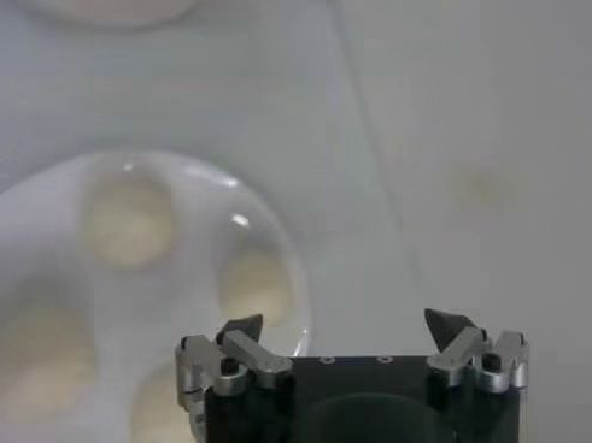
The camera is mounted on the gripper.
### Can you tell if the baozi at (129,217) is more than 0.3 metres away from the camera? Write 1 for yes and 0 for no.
1

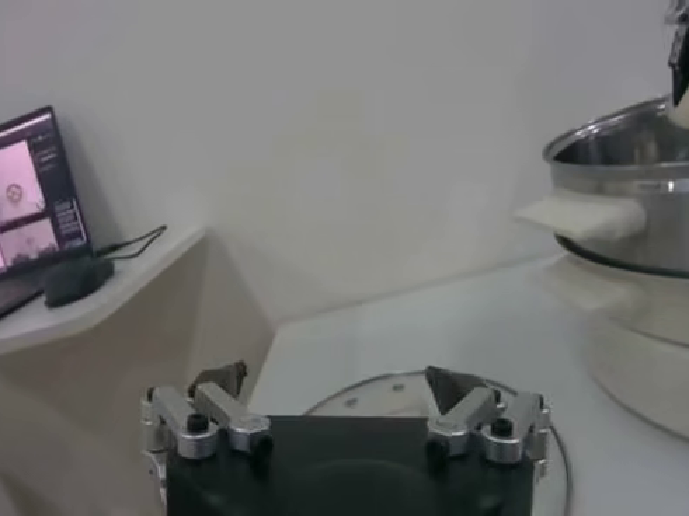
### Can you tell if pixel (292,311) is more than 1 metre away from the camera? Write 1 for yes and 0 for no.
0

